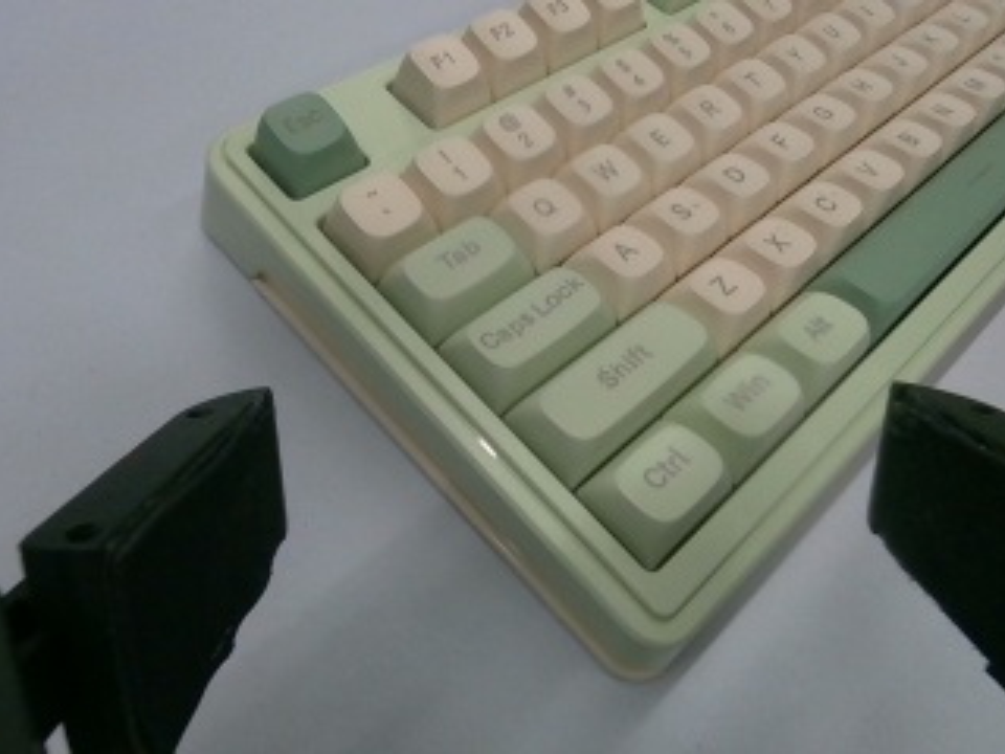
> Not the pixel distance, the real one: how far is the green Esc key at column 303, row 149 from the keyboard at column 635, row 224? Round it.
~0.07 m
> Before the grasp: does the green Esc key at column 303, row 149 fit within a 0.0092 m grip aperture? Return a boolean.
false
